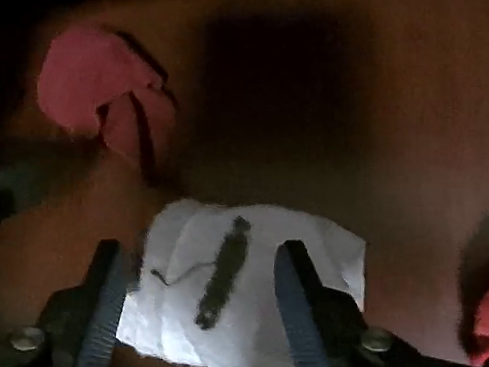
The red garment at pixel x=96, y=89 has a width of 0.06 metres.
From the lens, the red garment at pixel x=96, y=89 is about 0.26 metres away.
